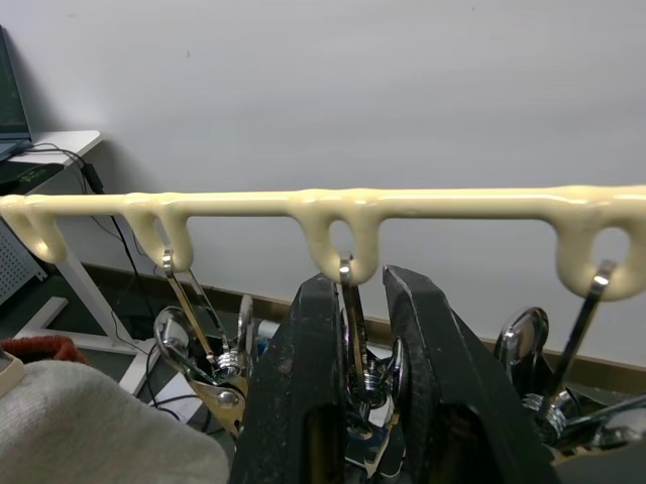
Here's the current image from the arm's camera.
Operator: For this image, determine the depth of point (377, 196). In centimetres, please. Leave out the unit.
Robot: 8
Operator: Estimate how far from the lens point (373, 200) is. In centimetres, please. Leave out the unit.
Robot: 8
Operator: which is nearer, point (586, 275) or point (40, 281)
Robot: point (586, 275)
